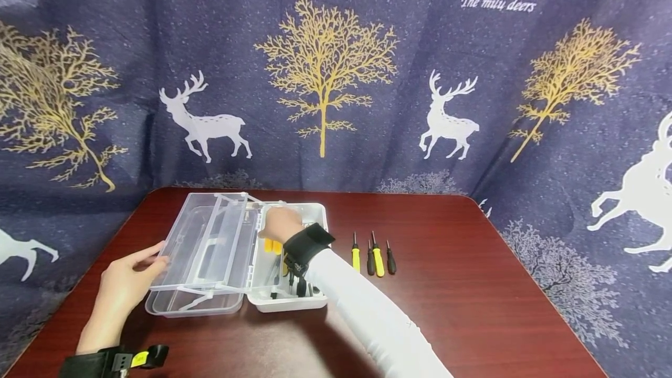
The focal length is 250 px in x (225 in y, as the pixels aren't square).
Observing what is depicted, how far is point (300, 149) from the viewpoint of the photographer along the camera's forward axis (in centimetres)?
67.1

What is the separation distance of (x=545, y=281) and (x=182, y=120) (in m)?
0.938

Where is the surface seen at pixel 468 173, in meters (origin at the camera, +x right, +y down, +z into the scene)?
(0.407, -0.055, 0.769)

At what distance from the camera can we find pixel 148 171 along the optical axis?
0.650 meters

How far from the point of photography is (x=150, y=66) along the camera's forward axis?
505 mm

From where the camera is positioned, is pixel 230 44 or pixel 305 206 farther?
pixel 305 206

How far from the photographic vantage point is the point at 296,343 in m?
0.443

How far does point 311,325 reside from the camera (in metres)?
0.472

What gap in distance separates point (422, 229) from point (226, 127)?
601 mm

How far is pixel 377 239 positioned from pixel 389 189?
0.225 m

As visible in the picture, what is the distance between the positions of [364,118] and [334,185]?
0.822ft

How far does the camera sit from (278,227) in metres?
0.422

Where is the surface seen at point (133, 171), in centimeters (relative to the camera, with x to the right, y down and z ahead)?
(-47.5, -4.6, 57.3)

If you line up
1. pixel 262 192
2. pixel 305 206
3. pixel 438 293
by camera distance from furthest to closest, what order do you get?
pixel 262 192
pixel 305 206
pixel 438 293

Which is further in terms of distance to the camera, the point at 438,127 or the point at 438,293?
the point at 438,127

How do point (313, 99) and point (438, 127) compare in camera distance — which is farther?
point (438, 127)

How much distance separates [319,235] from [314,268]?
61mm

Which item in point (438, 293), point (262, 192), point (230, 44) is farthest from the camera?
point (262, 192)

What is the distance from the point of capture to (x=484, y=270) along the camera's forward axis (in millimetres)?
606

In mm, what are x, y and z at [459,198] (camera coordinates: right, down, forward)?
(414, 33, 838)

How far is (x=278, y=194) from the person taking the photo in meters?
0.742

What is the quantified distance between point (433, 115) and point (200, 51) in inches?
21.45

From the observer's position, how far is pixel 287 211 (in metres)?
0.476
